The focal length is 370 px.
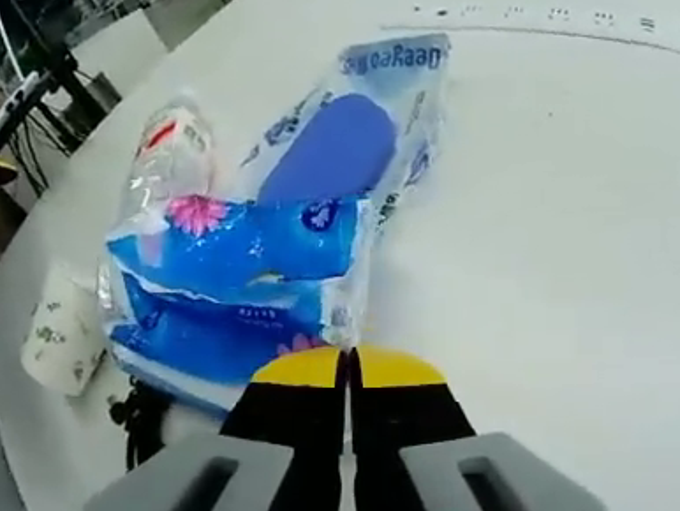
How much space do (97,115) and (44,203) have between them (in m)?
0.27

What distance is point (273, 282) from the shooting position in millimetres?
145

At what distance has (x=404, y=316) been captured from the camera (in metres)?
0.17

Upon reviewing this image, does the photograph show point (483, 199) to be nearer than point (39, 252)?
Yes

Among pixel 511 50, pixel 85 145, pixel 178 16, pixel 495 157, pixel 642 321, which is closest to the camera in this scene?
pixel 642 321

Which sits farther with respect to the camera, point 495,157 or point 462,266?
point 495,157

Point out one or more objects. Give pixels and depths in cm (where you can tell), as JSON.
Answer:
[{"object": "red label", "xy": [162, 136], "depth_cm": 24.0}, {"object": "white power strip", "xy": [550, 29], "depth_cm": 22.3}, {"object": "round white table", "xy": [638, 226], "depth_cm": 13.6}, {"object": "coiled black cable", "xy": [136, 423]}]

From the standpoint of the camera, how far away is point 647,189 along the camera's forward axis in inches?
5.54

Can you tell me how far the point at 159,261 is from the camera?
168 millimetres

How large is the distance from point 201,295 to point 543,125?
8.02 inches

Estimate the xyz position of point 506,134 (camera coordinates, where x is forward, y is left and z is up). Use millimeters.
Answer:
(194, -99, 67)

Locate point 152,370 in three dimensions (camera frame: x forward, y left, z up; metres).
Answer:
(0.161, 0.091, -0.061)

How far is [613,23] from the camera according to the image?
0.20 m

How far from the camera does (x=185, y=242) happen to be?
17.2 centimetres

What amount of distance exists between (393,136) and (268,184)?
86 millimetres

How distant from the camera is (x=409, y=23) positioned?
296mm

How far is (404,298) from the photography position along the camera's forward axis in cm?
17.2

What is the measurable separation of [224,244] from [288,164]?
94 mm
